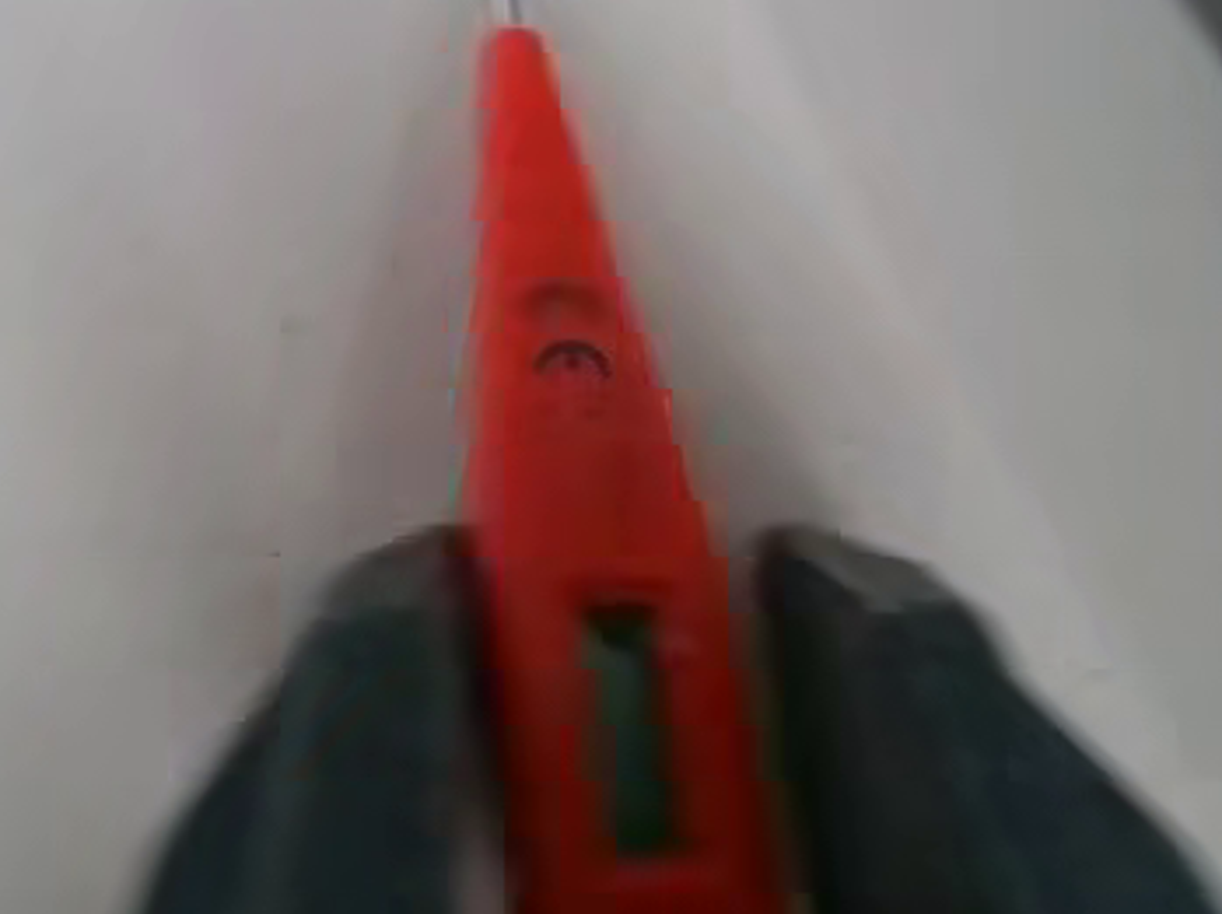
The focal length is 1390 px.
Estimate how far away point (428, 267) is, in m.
0.107
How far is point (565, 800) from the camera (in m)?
0.080
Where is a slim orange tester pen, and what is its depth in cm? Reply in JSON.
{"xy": [568, 464], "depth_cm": 8.7}
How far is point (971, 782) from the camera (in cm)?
6.7
